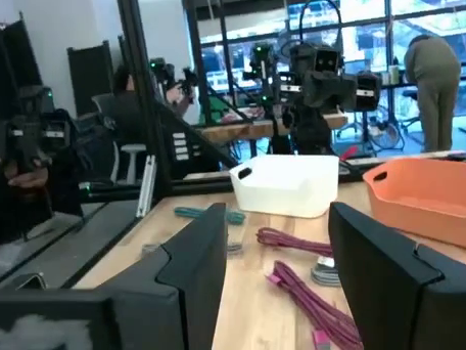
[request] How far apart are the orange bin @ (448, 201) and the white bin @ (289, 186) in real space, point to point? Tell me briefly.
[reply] 271 mm or so.
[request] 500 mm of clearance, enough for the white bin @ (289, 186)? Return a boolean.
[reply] True
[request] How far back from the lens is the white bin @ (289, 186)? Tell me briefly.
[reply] That's 587 mm.
